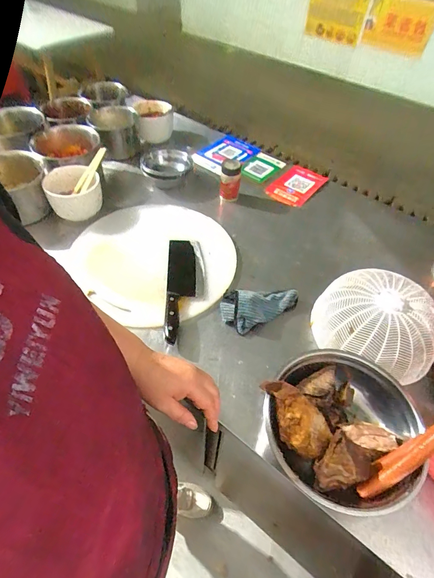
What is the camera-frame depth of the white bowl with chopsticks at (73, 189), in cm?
90.7
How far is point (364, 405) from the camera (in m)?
0.509
